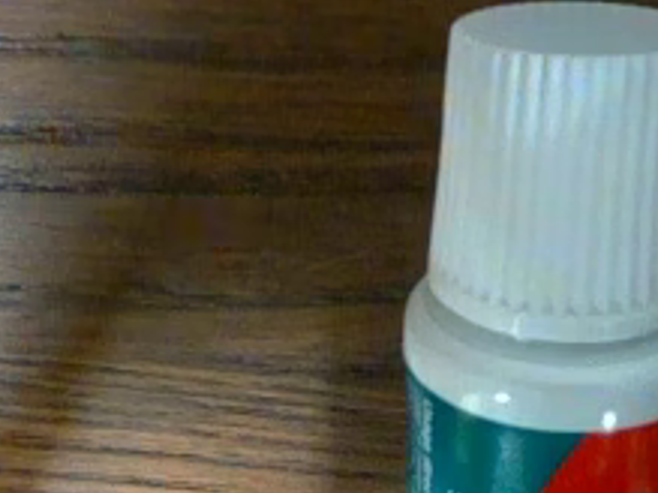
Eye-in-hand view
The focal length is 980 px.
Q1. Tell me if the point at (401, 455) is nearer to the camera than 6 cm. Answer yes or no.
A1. no

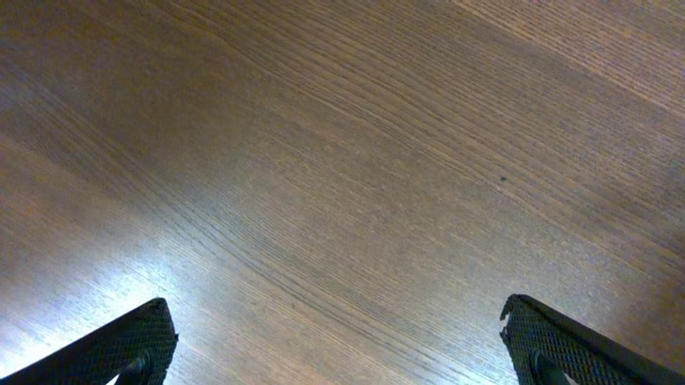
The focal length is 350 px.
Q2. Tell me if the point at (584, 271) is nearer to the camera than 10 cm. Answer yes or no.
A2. no

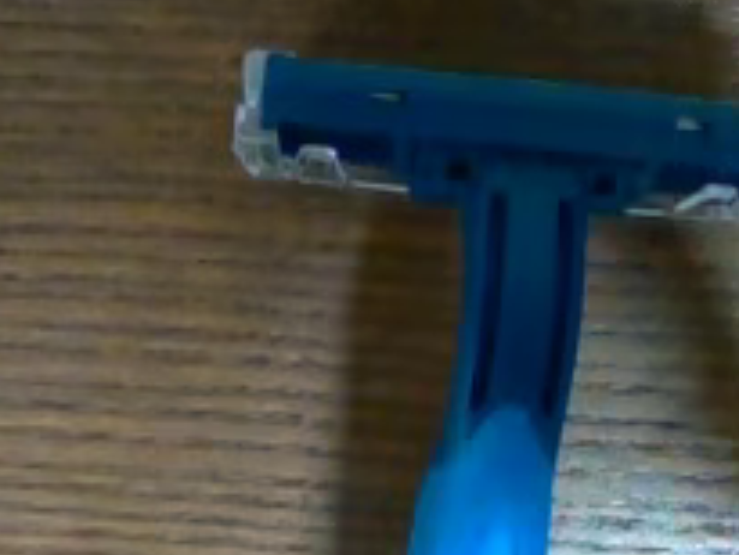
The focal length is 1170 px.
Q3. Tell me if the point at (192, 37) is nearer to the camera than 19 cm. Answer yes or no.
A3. yes

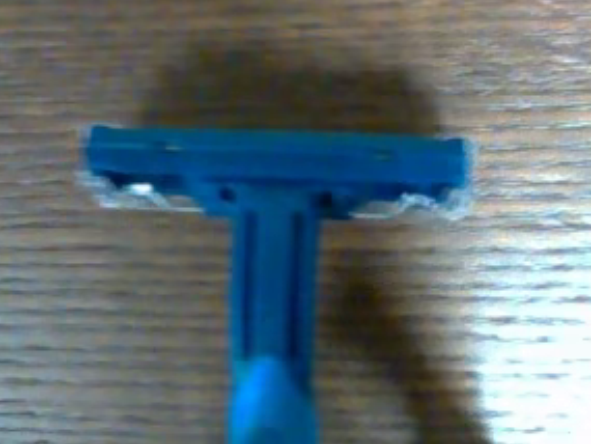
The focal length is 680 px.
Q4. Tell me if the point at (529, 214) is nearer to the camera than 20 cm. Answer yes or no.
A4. yes

